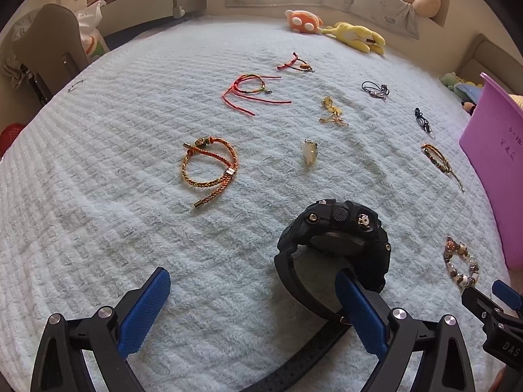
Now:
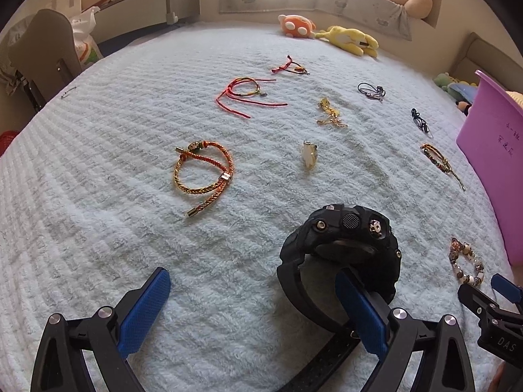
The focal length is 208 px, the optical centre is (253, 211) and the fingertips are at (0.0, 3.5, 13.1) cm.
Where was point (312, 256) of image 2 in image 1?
[308, 247]
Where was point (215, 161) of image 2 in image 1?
[221, 156]
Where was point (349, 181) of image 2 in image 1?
[347, 178]
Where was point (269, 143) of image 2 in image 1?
[272, 140]
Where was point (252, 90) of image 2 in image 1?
[258, 87]
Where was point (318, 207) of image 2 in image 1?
[316, 202]
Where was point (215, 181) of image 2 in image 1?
[220, 175]
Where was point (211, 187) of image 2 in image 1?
[216, 181]
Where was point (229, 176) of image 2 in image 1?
[234, 171]
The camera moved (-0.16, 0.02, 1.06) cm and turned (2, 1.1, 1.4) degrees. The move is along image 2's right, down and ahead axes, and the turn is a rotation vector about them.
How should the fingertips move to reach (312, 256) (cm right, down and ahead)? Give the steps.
Same point in image 1: (308, 247)
Lens distortion: small
Corrected for the turn = (308, 247) rotated by (-2, -1.1, -1.4) degrees = (305, 253)
Disparity in x = 305 - 312 = -7 px, too small to triangulate
Depth ~ 12.0 cm
Right of the camera = (x - centre x) * depth / focal length = (312 - 253) * 12.0 / 208 = 3.4 cm
Down from the camera = (y - centre y) * depth / focal length = (256 - 211) * 12.0 / 208 = 2.6 cm
Offset = (right, down, depth) - fingertips = (3.4, 2.6, 12.0) - (0.0, 3.5, 13.1) = (3.4, -0.9, -1.1) cm
Between the fingers? maybe
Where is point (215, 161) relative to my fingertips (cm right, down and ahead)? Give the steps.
Same point in image 1: (221, 156)
Lens distortion: small
Corrected for the turn = (221, 156) rotated by (-2, -1.1, -1.4) degrees = (216, 164)
Disparity in y = 164 - 161 = 3 px, too small to triangulate
Depth ~ 15.8 cm
Right of the camera ~ -3.0 cm
Down from the camera ~ -4.0 cm
Offset = (right, down, depth) - fingertips = (-3.0, -4.0, 15.8) - (0.0, 3.5, 13.1) = (-3.0, -7.5, 2.7) cm
Between the fingers? no
